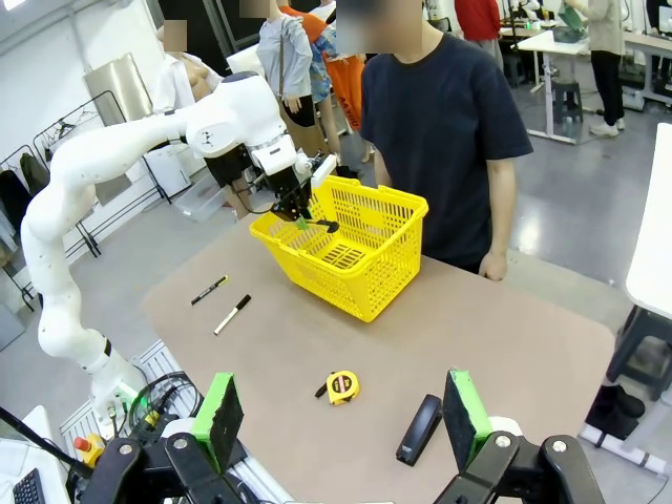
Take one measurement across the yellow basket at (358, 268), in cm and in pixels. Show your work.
True span ≈ 27.3 cm
Endpoints: (311, 291), (368, 187)
Span in pixels = √((368 − 311)² + (291 − 187)²) = 119 px
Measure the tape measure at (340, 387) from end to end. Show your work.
True span ≈ 6.9 cm
Endpoints: (330, 401), (353, 372)
Span in pixels = √((353 − 330)² + (401 − 372)²) = 37 px
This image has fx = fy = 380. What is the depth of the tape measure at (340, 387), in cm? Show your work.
Depth = focal length × true span ÷ span in pixels = 380 × 6.9 ÷ 37 = 70.9 cm
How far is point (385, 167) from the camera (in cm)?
105.7
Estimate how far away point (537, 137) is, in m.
3.05
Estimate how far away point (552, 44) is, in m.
2.42
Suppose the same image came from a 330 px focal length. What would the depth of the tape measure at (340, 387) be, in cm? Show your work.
Depth = focal length × true span ÷ span in pixels = 330 × 6.9 ÷ 37 = 61.5 cm
